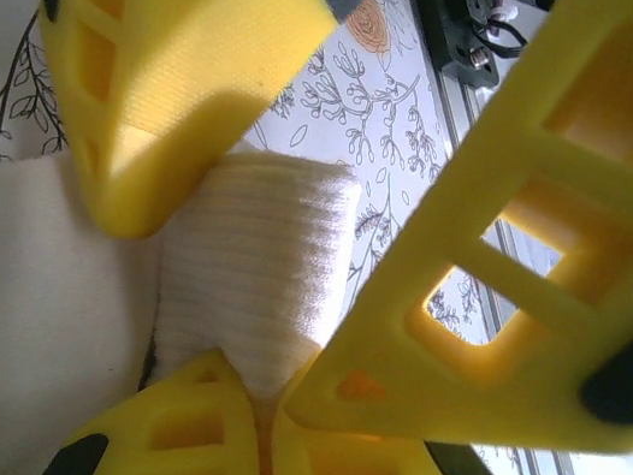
> how far the white sock from gripper fingers
Round it.
around 3 cm
